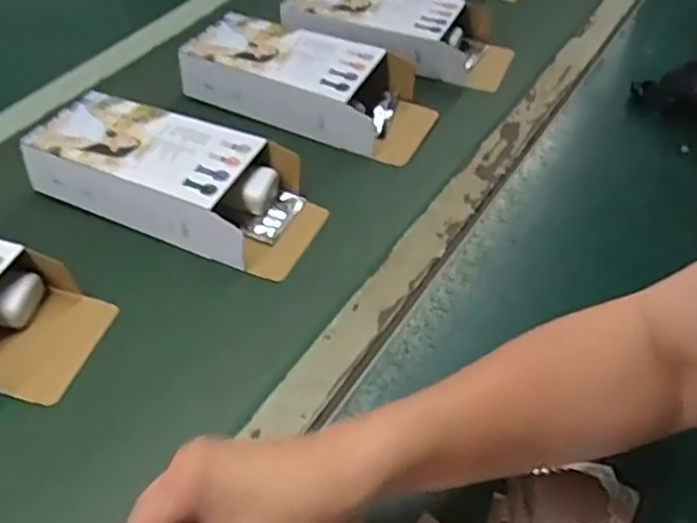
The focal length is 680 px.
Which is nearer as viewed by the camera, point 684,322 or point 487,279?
point 684,322

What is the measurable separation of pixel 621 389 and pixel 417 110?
42.7cm

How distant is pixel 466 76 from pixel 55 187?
45.9 centimetres

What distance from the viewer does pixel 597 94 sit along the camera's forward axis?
2.492 feet

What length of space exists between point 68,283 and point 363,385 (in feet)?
0.813

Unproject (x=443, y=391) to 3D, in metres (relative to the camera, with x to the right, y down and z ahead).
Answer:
(0.053, 0.073, 0.384)

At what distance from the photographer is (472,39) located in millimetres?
833

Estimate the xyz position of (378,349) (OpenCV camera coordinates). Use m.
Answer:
(0.023, 0.065, 0.512)

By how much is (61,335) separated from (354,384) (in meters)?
0.229

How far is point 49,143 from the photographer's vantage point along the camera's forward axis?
0.587m

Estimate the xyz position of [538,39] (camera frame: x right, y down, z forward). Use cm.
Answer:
(39.6, -46.3, 142.0)

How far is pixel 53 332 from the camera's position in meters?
0.524

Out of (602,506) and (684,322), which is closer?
(684,322)

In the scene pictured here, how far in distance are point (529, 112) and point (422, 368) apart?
35.3 centimetres

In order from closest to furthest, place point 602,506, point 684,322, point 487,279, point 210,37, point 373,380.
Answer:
1. point 684,322
2. point 602,506
3. point 373,380
4. point 487,279
5. point 210,37

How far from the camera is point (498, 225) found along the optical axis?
1.995 feet

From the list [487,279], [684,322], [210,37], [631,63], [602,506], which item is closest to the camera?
[684,322]

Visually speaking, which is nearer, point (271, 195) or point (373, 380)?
point (373, 380)

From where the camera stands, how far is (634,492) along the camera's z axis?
0.434 metres

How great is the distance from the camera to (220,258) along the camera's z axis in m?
0.574

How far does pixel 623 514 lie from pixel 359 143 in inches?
15.86

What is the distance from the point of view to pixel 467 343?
52.7 centimetres

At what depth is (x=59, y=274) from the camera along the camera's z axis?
0.531 metres
